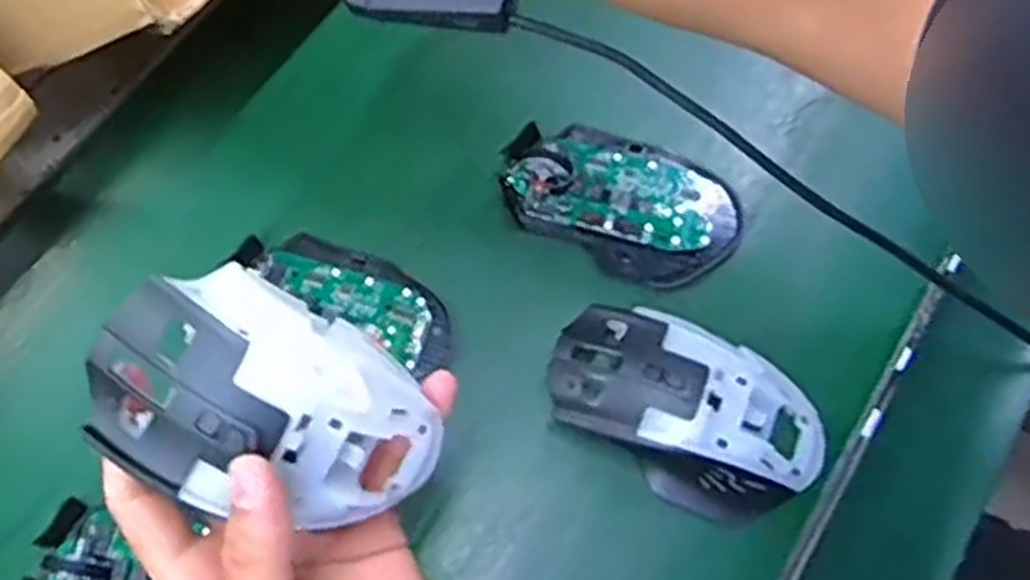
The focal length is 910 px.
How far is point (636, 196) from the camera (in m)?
0.440
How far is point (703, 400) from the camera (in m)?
0.375
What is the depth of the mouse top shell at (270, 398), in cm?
28.7
